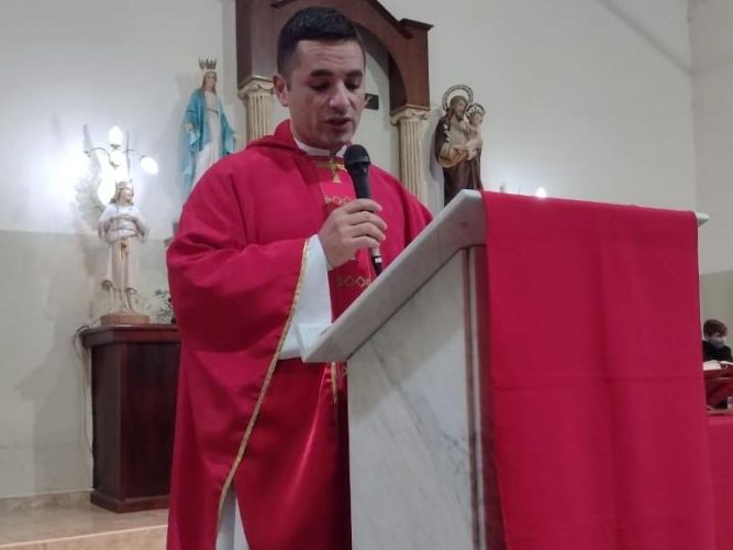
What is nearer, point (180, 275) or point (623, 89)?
point (180, 275)

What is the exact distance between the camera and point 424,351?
3.63 feet

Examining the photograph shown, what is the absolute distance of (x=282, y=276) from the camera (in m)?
1.55

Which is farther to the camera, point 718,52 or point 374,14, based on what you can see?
point 718,52

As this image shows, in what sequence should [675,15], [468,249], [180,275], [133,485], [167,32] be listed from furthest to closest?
[675,15] → [167,32] → [133,485] → [180,275] → [468,249]

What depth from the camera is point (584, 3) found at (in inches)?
324

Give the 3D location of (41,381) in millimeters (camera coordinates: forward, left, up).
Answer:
(5062, 1935, -631)

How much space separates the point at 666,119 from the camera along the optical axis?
8.67 metres

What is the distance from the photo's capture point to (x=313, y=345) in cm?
126

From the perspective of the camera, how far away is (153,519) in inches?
161

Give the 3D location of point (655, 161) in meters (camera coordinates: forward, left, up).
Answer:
(8.52, -2.89, 1.14)

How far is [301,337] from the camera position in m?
1.55

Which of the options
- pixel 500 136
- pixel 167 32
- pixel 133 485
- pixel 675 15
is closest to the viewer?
pixel 133 485

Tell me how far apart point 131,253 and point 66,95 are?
116 centimetres

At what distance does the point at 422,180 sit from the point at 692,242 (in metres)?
5.48

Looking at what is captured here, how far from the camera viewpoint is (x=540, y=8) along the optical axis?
7887 millimetres

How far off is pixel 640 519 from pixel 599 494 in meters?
0.08

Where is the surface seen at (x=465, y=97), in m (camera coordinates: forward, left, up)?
(7.02, -0.82, 1.46)

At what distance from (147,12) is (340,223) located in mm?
4771

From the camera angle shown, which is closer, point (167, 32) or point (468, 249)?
point (468, 249)

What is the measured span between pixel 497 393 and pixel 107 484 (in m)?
4.21

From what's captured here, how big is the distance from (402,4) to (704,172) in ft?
12.4

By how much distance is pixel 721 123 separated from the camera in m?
8.58
